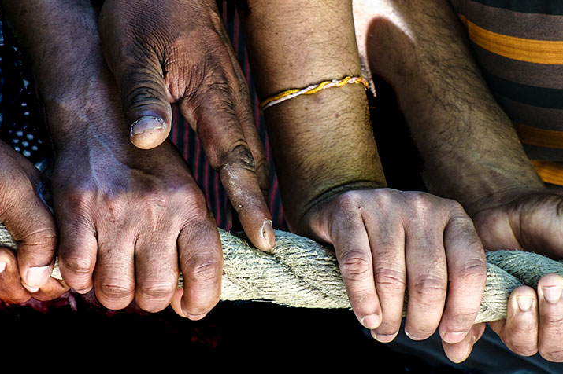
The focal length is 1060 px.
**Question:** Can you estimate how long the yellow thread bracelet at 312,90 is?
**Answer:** Estimated 0.062 m.

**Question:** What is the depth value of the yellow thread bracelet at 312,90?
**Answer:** The camera is 0.615 m from the yellow thread bracelet at 312,90.

